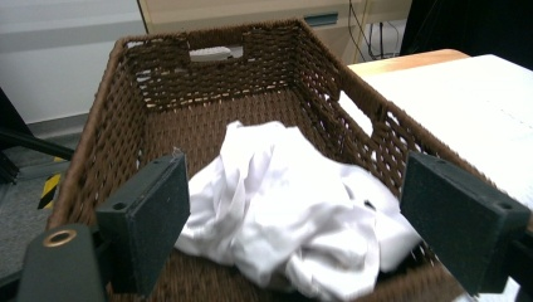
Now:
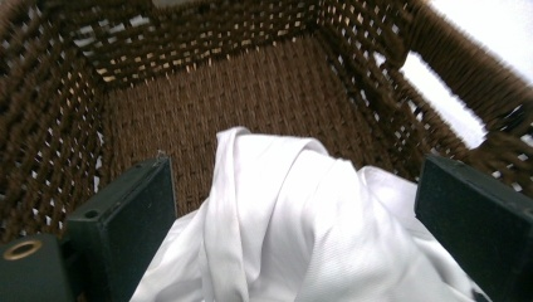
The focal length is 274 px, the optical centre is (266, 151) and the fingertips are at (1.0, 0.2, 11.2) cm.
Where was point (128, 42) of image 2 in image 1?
[170, 82]
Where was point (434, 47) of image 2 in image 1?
[348, 85]
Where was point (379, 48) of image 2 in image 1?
[326, 90]
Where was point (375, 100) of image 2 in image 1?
[326, 122]
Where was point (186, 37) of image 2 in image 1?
[207, 83]
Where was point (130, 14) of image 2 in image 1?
[175, 65]
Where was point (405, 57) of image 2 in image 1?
[339, 93]
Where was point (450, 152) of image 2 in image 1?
[361, 142]
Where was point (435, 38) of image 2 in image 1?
[348, 80]
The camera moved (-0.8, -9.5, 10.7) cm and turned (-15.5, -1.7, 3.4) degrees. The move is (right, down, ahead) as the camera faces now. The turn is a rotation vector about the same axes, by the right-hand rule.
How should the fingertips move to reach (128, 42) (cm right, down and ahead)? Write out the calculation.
In image 1: (170, 82)
Lens distortion: small
Corrected for the turn = (170, 82) rotated by (15.5, 1.7, -3.4) degrees = (162, 3)
Shift in y = 3 - 42 = -39 px
Pixels from centre = 3 - 151 = -148 px
Depth = (focal length * move down - pixels from centre * move ahead) / shift = (274 * (-9.5) - (-148) * 10.7) / (-39) = (-2603 - (-1583.6)) / (-39) = -1019.4 / (-39) = 26.1 cm
Right of the camera = (x - centre x) * depth / focal length = (128 - 266) * 26.1 / 274 = -13.1 cm
Down from the camera = (y - centre y) * depth / focal length = (42 - 151) * 26.1 / 274 = -10.4 cm
From the fingertips = (right, down, depth) - fingertips = (-13.1, -10.4, 26.1) - (1.0, 0.2, 11.2) = (-14.1, -10.6, 14.9) cm
Between the fingers? no
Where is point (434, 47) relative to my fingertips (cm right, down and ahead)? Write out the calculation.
In image 1: (348, 85)
Lens distortion: small
Corrected for the turn = (348, 85) rotated by (15.5, 1.7, -3.4) degrees = (360, -8)
Shift in x = 360 - 434 = -74 px
Pixels from centre = 360 - 266 = 94 px
Depth = (focal length * move right - pixels from centre * move ahead) / shift = (274 * (-0.8) - 94 * 10.7) / (-74) = (-219.2 - 1005.8) / (-74) = -1225 / (-74) = 16.6 cm
Right of the camera: about 10.3 cm
Down from the camera: about -6.4 cm
From the fingertips = (right, down, depth) - fingertips = (10.3, -6.4, 16.6) - (1.0, 0.2, 11.2) = (9.3, -6.6, 5.4) cm
Between the fingers? no
